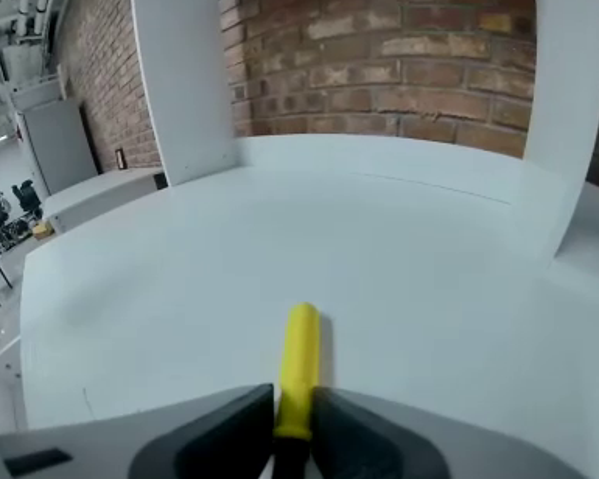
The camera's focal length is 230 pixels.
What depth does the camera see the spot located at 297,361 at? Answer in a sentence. The picture puts the spot located at 297,361 at a depth of 111 mm.
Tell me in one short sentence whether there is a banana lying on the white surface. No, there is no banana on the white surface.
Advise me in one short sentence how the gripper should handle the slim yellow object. Close the jaws gently on its opposite long sides and keep it steady so it doesn't roll or slip.
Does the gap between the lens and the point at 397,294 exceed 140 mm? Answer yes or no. Yes
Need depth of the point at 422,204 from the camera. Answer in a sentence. The point at 422,204 lies at roughly 347 mm from the camera.
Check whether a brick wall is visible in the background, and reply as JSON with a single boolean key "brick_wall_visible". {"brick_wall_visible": true}
